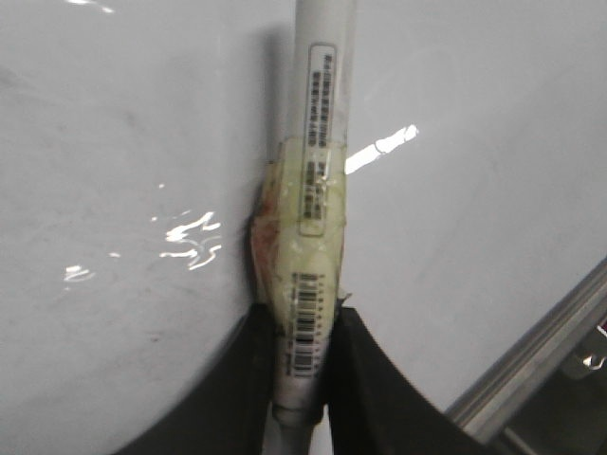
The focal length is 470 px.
[request] Compute the depth of the pen located at <318, 190> in camera coordinates. Use millimetres.
[reply] About 101mm
[request] Compute the depth of pixel <105, 163> in camera coordinates. Use millimetres.
[reply] About 100mm
[request] Compute the depth of pixel <115, 272> in camera coordinates. Use millimetres.
[reply] About 101mm
[request] Compute the depth of pixel <414, 115> in camera coordinates. Use millimetres.
[reply] About 151mm
[request] Compute the depth of pixel <256, 45> in camera coordinates. Use millimetres.
[reply] About 116mm
[request] Compute the depth of pixel <156, 169> in camera coordinates. Use millimetres.
[reply] About 105mm
